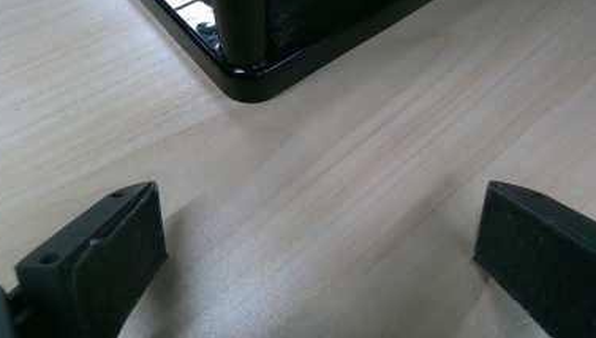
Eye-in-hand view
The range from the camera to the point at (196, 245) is 0.10 m.
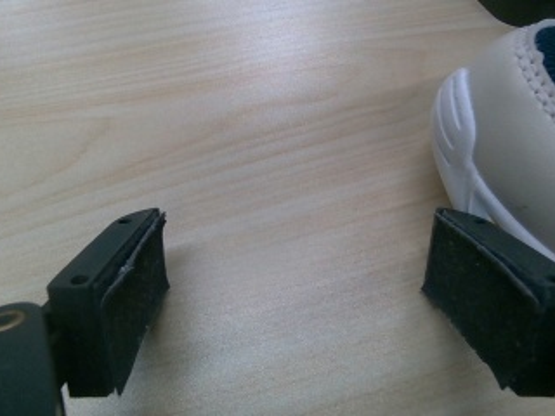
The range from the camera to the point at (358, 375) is 0.10 m.
